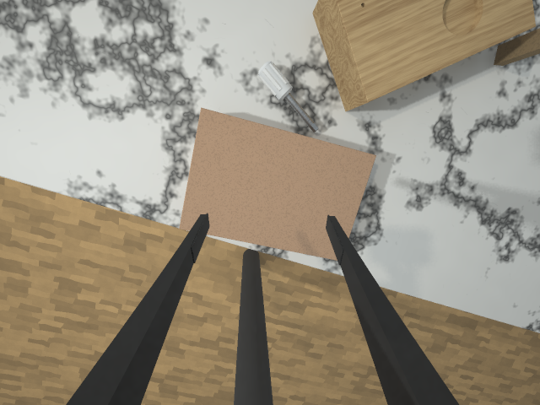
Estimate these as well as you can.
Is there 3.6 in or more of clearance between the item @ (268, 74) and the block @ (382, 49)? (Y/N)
N
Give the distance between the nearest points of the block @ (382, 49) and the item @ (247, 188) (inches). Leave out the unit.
2.0
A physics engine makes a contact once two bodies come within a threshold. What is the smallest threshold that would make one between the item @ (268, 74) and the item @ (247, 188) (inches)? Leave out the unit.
0.4
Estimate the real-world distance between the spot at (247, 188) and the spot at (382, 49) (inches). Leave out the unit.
8.4
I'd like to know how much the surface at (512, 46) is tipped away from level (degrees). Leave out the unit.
90
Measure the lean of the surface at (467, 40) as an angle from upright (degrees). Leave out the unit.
90
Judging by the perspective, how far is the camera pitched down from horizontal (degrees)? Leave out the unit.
77
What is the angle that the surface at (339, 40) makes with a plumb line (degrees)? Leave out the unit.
0
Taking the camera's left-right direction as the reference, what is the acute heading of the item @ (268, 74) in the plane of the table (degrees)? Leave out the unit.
47
